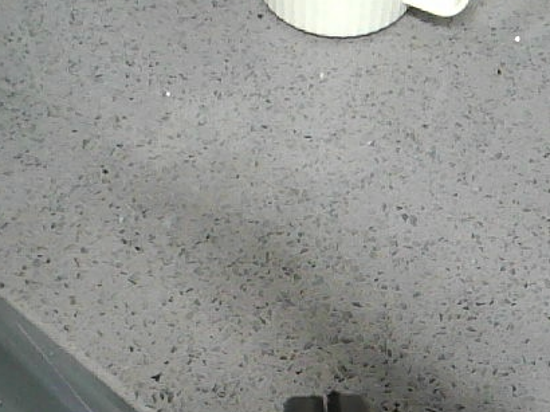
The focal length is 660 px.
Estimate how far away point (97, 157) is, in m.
0.268
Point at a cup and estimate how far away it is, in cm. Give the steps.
Pixel: (322, 6)
Edge pixels: (270, 8), (463, 8)
Size in pixels = 463 - 270 = 193 px
True size ≈ 8.7 cm
Distance from the camera = focal length * true size / size in pixels = 660 * 8.7 / 193 = 29.8 cm
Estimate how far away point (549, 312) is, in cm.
24.2
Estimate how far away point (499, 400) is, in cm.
22.6
